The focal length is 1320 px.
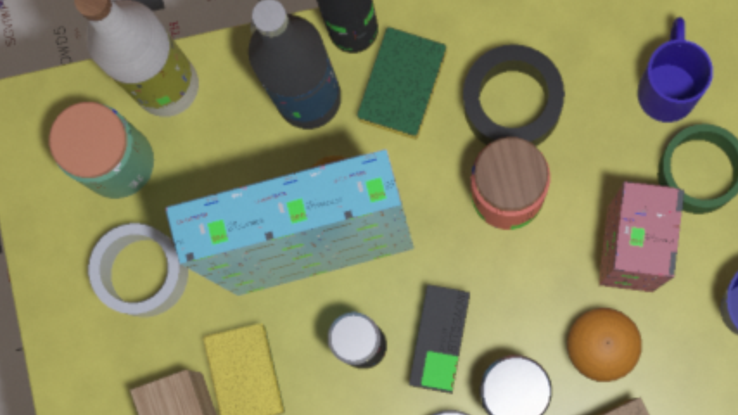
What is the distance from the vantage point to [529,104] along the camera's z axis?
1.49m

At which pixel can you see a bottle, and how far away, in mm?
(137, 52), 1320 mm

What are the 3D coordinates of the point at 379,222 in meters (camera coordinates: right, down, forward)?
(0.010, 0.014, 1.240)

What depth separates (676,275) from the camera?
1.45 metres

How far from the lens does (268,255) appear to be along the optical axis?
4.139ft

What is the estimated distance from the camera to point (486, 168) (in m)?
1.36

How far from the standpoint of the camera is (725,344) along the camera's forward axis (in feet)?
4.70

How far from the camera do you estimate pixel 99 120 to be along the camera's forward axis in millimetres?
1396

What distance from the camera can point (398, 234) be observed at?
4.399 ft

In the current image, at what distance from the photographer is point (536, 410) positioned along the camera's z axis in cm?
132.9
